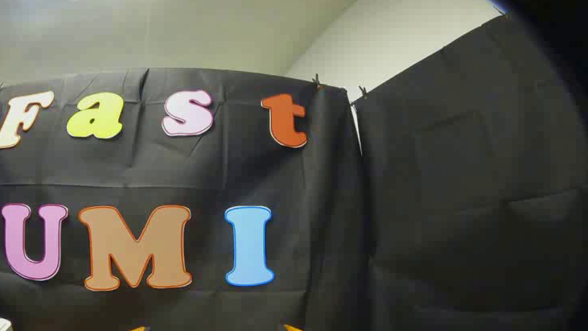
What is the depth value of the point at [20, 324]?
(1) 35.6 cm (2) 55.7 cm (3) 87.3 cm (4) 22.7 cm
=> 1
What is the depth value of the point at [59, 201]?
(1) 92.0 cm (2) 41.6 cm (3) 61.8 cm
=> 3
What is the depth value of the point at [337, 151]?
(1) 11.2 cm (2) 23.5 cm (3) 104.0 cm (4) 49.4 cm
=> 3
What is the depth value of the point at [217, 148]?
(1) 45.5 cm (2) 88.8 cm
=> 2
What is the depth value of the point at [246, 283]?
(1) 34.1 cm (2) 23.6 cm (3) 49.3 cm (4) 71.1 cm
=> 4
What is the depth value of the point at [59, 179]?
(1) 201.3 cm (2) 114.8 cm (3) 37.4 cm (4) 65.5 cm
=> 4
Please tell me the depth of the point at [119, 227] as seen from the camera.
(1) 301.8 cm (2) 65.2 cm (3) 140.2 cm (4) 649.6 cm
=> 2
